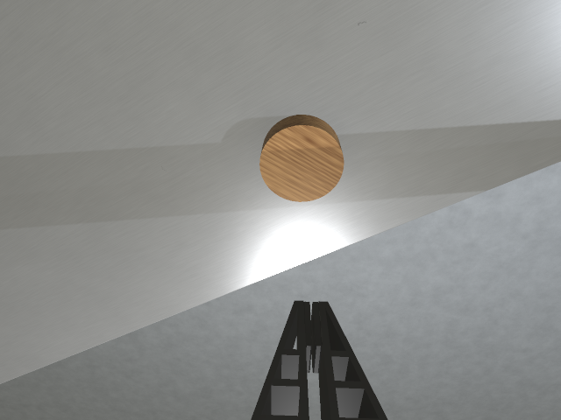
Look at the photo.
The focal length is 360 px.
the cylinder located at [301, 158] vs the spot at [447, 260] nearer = The cylinder located at [301, 158]
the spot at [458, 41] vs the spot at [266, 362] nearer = The spot at [458, 41]
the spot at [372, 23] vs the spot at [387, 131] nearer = The spot at [372, 23]
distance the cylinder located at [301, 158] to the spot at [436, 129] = 101 millimeters
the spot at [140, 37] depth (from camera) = 232 millimeters
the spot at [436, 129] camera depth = 257 millimeters
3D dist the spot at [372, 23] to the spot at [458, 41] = 56 millimeters
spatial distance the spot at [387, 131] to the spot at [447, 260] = 1325 millimeters
